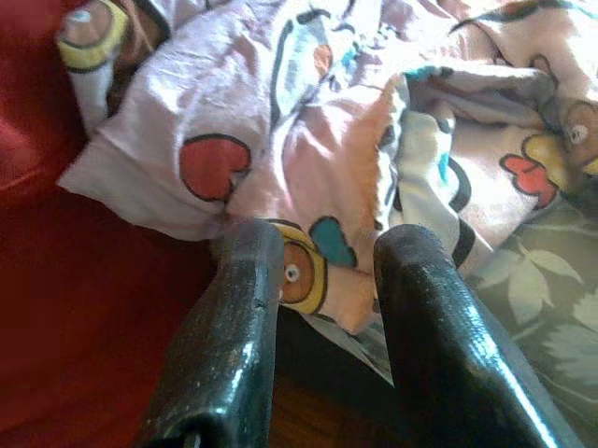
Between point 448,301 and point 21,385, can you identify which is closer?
point 448,301

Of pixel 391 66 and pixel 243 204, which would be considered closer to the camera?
pixel 243 204

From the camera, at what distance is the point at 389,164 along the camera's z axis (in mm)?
257

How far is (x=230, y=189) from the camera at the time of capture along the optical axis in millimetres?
322

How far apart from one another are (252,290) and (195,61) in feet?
0.90

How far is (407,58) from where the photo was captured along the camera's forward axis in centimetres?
36.4

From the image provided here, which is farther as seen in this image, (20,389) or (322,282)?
(20,389)

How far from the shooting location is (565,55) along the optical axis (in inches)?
11.44

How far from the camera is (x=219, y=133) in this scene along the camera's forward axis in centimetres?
29.1

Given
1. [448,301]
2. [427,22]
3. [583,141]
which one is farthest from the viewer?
[427,22]

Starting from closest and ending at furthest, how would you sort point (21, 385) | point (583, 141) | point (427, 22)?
point (583, 141) → point (21, 385) → point (427, 22)

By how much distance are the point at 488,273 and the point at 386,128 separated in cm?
13.9

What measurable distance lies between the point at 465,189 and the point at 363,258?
89 mm

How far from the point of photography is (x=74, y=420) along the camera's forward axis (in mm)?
401

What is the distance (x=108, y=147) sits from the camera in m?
0.27

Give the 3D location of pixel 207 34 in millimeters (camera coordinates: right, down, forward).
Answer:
(-75, -155, 306)

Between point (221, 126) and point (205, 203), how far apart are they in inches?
2.68

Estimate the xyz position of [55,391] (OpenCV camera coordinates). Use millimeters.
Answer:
(-241, 166, 371)

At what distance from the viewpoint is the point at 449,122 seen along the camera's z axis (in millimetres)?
282

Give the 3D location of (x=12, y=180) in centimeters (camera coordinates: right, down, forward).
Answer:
(-19.8, -3.0, 25.8)

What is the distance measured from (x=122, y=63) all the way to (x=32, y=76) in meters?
0.06

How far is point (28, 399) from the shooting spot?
350 millimetres

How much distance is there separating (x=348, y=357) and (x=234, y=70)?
0.31 meters
